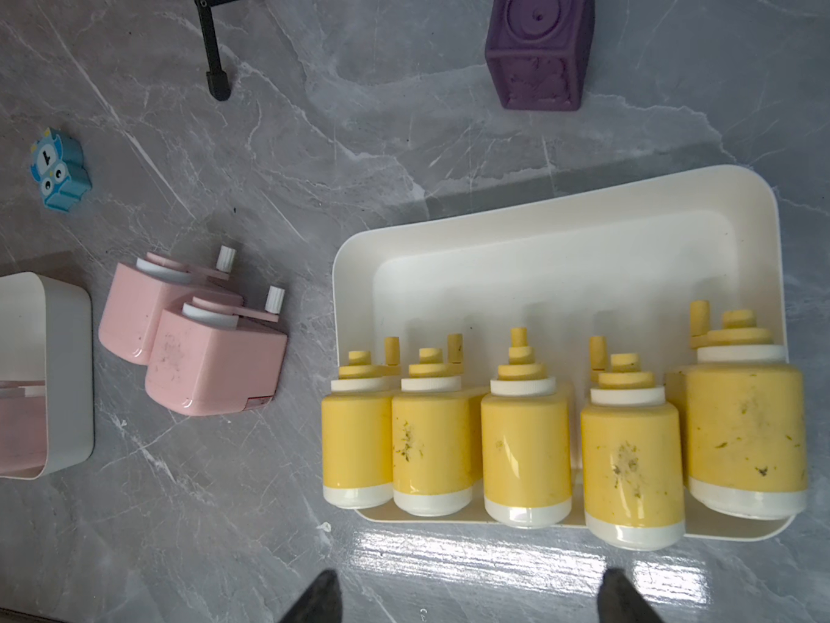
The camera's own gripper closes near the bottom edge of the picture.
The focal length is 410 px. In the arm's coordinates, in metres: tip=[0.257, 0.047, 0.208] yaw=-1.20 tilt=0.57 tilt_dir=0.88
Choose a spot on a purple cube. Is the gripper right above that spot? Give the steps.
Purple cube: at (542, 32)
Spot straight below the gripper: (541, 476)
Error right in the picture ≈ -0.003 m
Error up in the picture ≈ 0.231 m
Picture right, in the arm's axes = (cos(yaw), sin(yaw)) = (cos(-1.20), sin(-1.20)) = (0.362, -0.932)
Picture up, in the arm's axes = (-sin(yaw), cos(yaw)) = (0.932, 0.362)
Move = error right × picture right + error up × picture up = -0.003 × (0.362, -0.932) + 0.231 × (0.932, 0.362) = (0.214, 0.086) m
New position = tip + move = (0.257, 0.047) + (0.214, 0.086) = (0.471, 0.133) m
Length of the move = √(0.214² + 0.086²) = 0.231 m
Lined up (within 0.02 m)? 0.231 ≥ 0.02, so no
